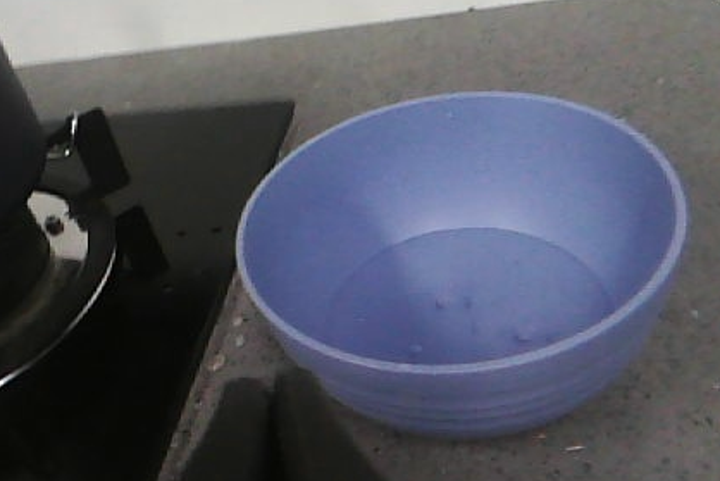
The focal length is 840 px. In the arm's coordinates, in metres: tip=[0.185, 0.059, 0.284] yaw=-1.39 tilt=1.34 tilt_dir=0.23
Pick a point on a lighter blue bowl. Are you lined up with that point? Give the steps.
Lighter blue bowl: at (460, 256)
Going straight down, the gripper lands: below the picture
Error right in the picture ~ 0.047 m
Error up in the picture ~ 0.199 m
Picture right, in the arm's axes = (cos(yaw), sin(yaw)) = (cos(-1.39), sin(-1.39)) = (0.180, -0.984)
Picture up, in the arm's axes = (-sin(yaw), cos(yaw)) = (0.984, 0.180)
Move = error right * picture right + error up * picture up = 0.047 * (0.180, -0.984) + 0.199 * (0.984, 0.180) = (0.204, -0.010) m
New position = tip + move = (0.185, 0.059) + (0.204, -0.010) = (0.389, 0.049) m
Length of the move = sqrt(0.204**2 + (-0.010)**2) = 0.204 m
Lined up (within 0.02 m)? 0.204 >= 0.02, so no
